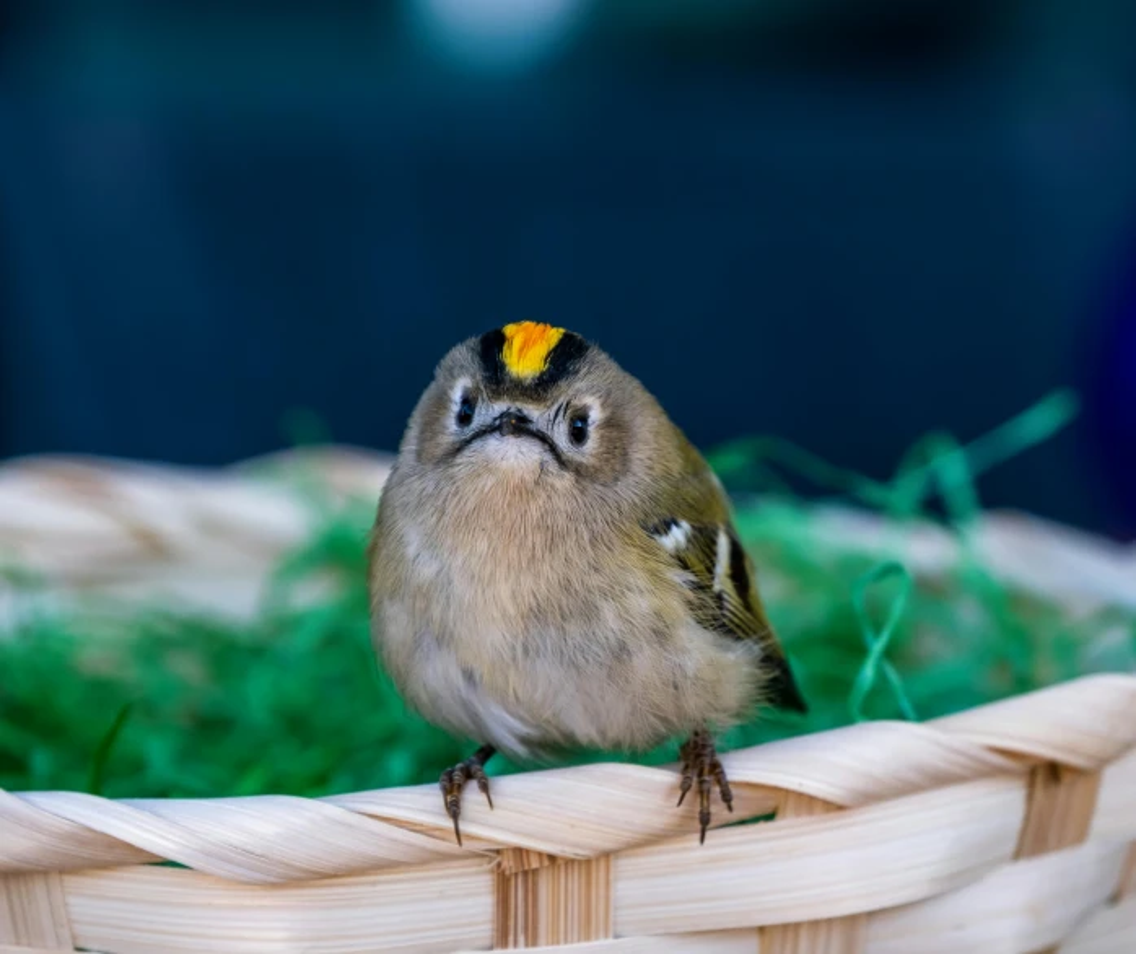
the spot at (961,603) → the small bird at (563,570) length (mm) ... 124
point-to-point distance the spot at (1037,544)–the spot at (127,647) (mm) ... 164
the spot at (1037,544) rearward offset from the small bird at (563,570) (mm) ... 101
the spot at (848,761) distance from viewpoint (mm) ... 223
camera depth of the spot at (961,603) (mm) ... 347
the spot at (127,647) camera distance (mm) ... 351
